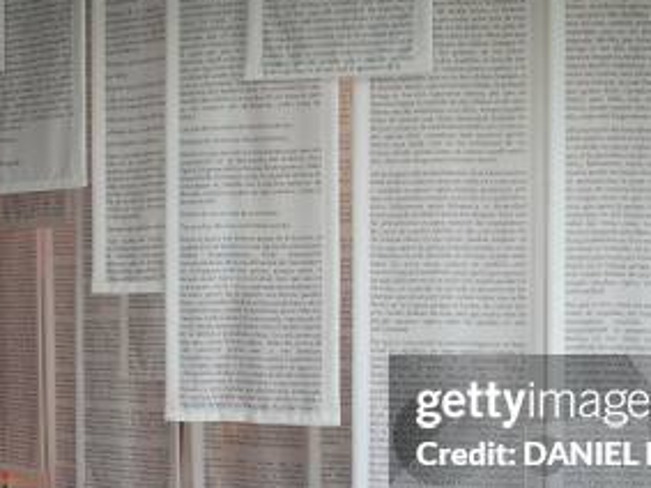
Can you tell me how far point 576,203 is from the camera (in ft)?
17.4

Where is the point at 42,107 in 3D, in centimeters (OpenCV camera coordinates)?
(-135, -65, 594)

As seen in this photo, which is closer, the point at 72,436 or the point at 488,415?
the point at 488,415

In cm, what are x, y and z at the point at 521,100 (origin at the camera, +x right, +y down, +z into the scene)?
(83, -61, 538)

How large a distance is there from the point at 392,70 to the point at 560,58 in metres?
0.71

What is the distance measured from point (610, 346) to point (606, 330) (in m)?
0.07

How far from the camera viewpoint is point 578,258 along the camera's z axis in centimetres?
528

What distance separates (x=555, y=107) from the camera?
529 cm

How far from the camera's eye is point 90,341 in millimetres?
7728

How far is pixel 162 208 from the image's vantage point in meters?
5.68

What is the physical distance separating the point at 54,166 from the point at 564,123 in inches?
92.6

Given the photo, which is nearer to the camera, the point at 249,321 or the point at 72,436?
the point at 249,321

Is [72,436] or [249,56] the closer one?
[249,56]

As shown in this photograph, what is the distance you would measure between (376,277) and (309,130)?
702mm

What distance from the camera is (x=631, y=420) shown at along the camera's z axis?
5265 mm

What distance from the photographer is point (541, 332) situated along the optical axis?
5.32 m

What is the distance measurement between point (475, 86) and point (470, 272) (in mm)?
796

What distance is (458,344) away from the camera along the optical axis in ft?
17.5

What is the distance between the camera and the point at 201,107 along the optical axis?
556cm

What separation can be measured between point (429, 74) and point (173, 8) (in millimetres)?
1192

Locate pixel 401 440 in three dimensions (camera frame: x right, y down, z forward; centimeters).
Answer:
(32, 84, 531)
